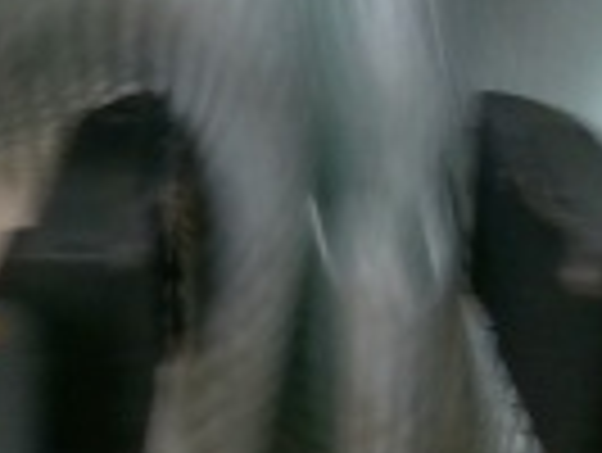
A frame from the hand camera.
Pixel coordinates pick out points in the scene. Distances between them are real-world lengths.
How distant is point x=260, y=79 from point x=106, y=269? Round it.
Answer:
About 1 in, straight-line.
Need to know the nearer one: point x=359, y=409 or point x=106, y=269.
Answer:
I'd say point x=106, y=269.
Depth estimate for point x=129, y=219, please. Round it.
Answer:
It's about 3 in away.
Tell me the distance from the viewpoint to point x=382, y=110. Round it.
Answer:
4 in, roughly.
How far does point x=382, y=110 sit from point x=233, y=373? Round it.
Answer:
Roughly 1 in.
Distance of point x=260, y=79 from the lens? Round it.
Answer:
4 in or so.
